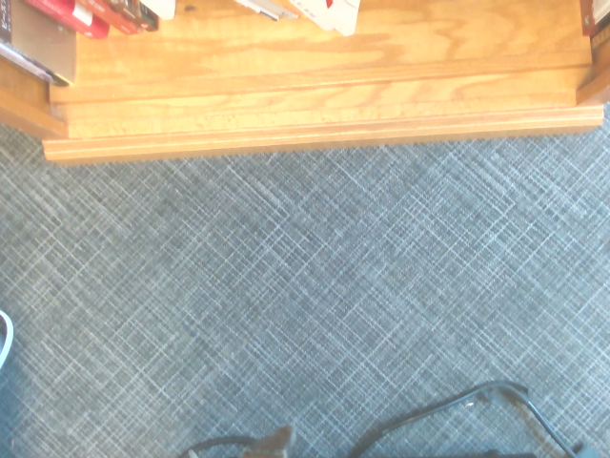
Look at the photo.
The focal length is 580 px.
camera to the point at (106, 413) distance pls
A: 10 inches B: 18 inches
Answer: B: 18 inches
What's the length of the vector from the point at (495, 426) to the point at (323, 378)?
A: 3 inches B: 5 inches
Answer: B: 5 inches
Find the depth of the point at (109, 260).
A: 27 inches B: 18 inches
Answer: B: 18 inches
